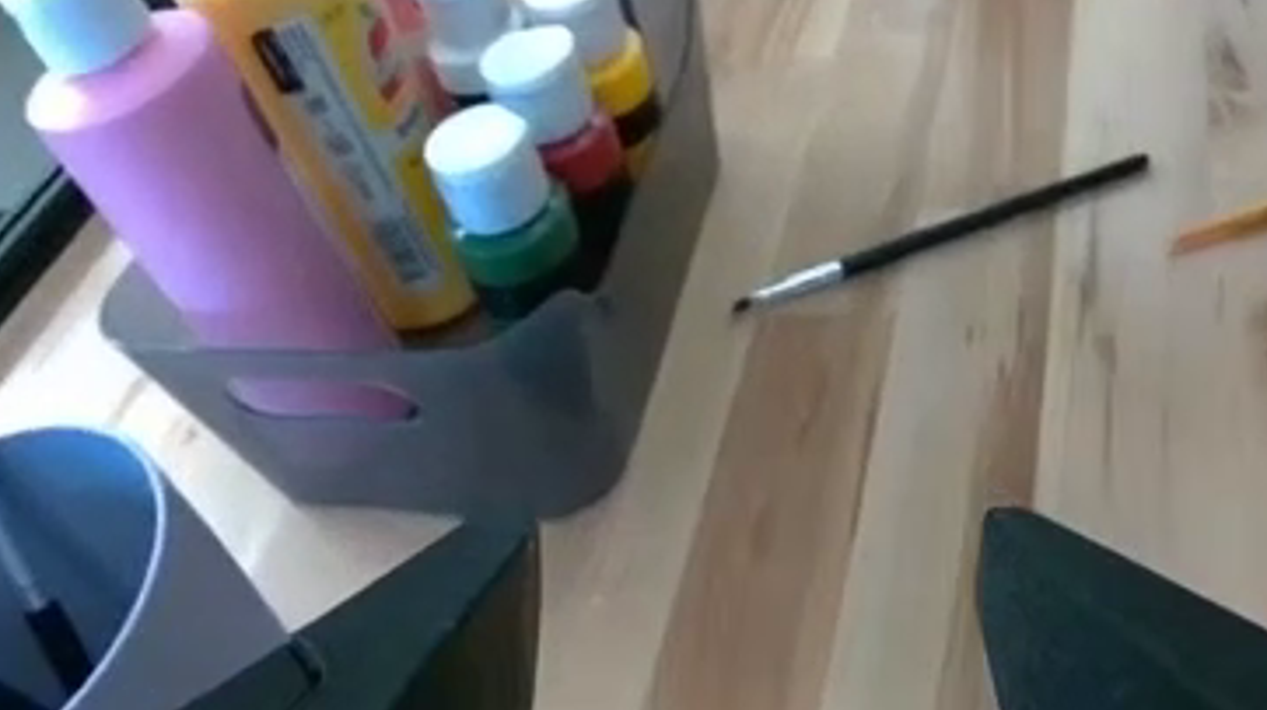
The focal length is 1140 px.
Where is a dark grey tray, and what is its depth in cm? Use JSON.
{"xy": [512, 442], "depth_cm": 29.9}
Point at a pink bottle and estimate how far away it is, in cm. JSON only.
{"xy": [138, 106], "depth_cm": 26.3}
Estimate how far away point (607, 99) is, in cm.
33.4
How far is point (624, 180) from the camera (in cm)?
33.0
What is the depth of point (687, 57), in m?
0.368
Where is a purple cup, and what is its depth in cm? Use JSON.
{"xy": [106, 543], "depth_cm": 22.2}
